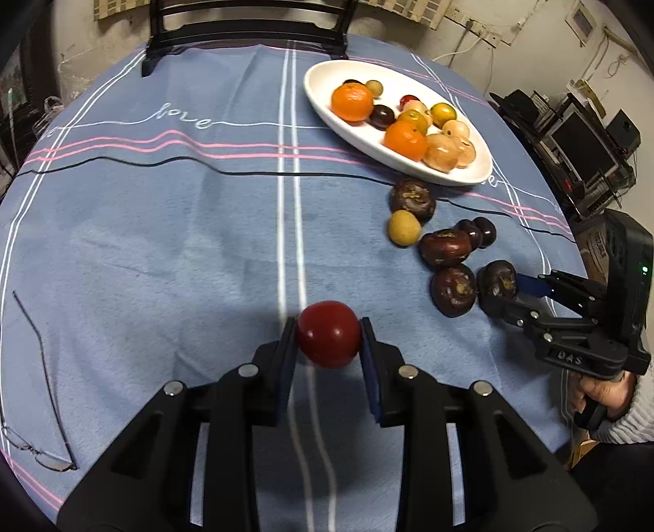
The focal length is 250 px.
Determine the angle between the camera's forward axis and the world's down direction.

29°.

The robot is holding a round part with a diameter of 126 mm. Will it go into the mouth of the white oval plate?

Yes.

